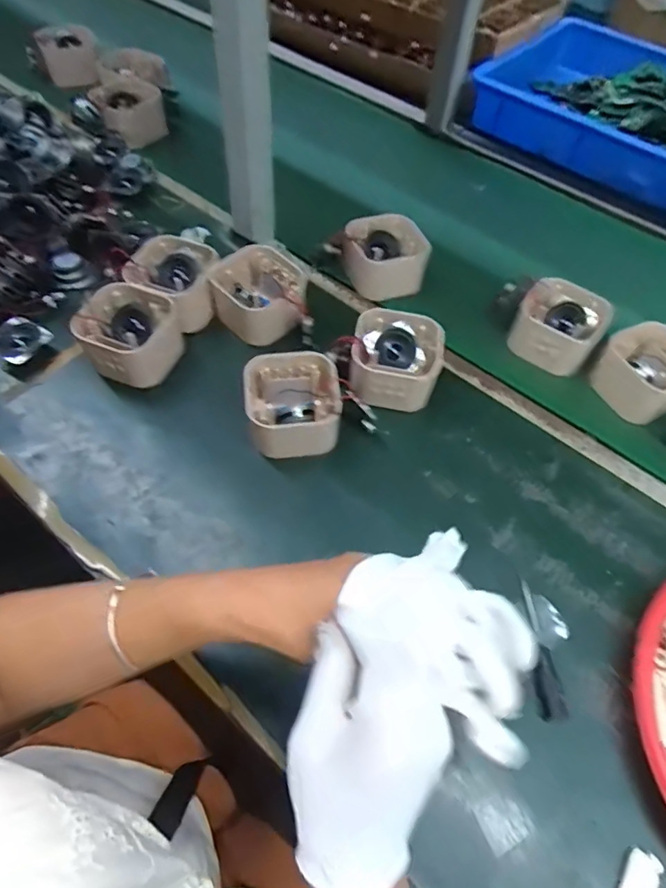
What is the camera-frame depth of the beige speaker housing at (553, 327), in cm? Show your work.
Edges: (581, 286), (538, 368)
Actual span across the view ~ 10.8 cm
Apparent span = sqrt((581 - 538)**2 + (368 - 286)**2) = 93 px
Focal length ~ 540 px
Distance from the camera = focal length * actual span / apparent span = 540 * 10.8 / 93 = 62.7 cm
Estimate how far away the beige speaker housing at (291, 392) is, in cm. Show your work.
Edges: (292, 351), (292, 458)
Actual span across the view ~ 10.9 cm
Apparent span = 458 - 351 = 107 px
Distance from the camera = focal length * actual span / apparent span = 540 * 10.9 / 107 = 55.0 cm
